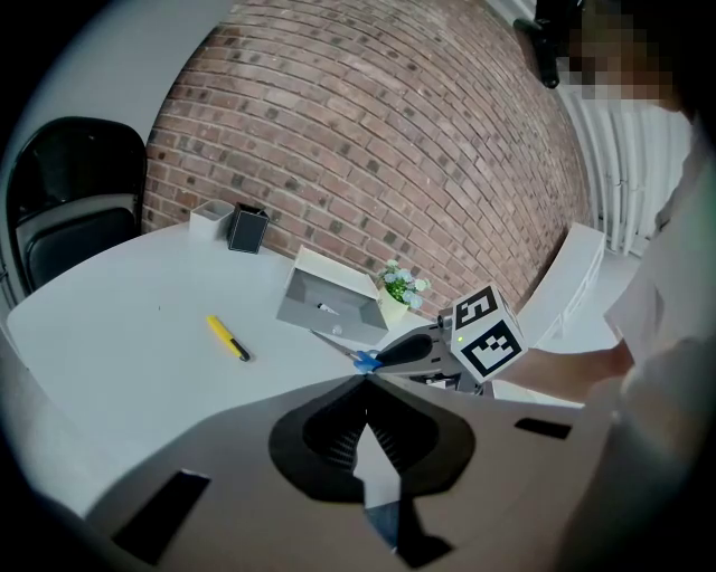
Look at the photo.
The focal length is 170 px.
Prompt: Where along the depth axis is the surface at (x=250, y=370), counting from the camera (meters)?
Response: 0.193 meters

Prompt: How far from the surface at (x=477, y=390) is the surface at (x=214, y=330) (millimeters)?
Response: 364 millimeters

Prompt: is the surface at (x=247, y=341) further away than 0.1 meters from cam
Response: yep

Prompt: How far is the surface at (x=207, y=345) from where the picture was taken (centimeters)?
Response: 18.0 centimeters

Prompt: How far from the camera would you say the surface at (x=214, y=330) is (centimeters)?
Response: 20.3 centimeters

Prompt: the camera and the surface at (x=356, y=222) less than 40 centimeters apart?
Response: nope

